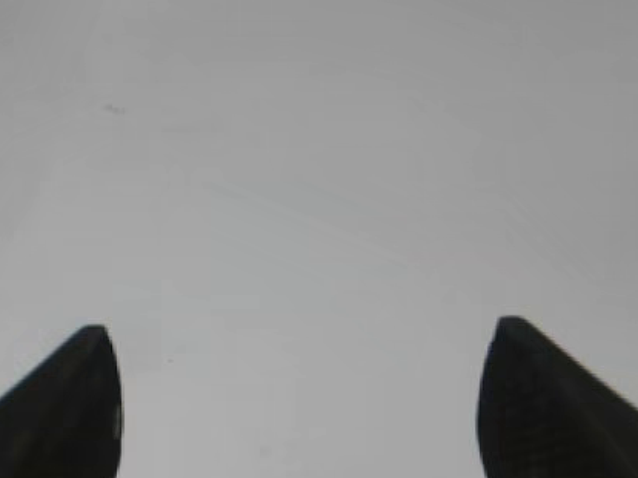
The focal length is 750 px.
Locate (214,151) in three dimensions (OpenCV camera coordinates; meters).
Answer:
(-0.059, -0.050, 0.427)

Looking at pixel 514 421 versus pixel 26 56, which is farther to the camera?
pixel 26 56

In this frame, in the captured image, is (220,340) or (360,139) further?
(360,139)

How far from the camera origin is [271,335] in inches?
14.08

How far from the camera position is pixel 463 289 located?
0.377 m

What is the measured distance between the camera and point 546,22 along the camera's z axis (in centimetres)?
50.5

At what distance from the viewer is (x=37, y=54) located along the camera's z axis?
18.51 inches

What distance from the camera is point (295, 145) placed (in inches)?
16.97

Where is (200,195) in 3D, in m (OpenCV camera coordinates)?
(-0.064, -0.023, 0.407)

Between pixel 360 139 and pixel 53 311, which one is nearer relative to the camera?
pixel 53 311

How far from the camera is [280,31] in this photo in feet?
1.611

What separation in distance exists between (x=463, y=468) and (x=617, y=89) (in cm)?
26.6

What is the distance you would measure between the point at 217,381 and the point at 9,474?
269mm

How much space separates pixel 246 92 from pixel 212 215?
96 millimetres

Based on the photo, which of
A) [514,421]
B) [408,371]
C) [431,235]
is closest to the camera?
[514,421]

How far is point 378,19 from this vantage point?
502 mm

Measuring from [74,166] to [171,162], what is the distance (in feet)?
0.173

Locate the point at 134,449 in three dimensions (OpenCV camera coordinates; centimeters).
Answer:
(-7.9, 9.0, 32.4)

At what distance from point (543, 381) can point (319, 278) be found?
28.0 cm

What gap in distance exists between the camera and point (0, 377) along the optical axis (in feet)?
1.119

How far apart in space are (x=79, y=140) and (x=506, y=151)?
0.801ft

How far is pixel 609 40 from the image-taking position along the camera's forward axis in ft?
1.623

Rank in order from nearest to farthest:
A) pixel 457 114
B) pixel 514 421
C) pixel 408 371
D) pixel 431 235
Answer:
pixel 514 421 < pixel 408 371 < pixel 431 235 < pixel 457 114
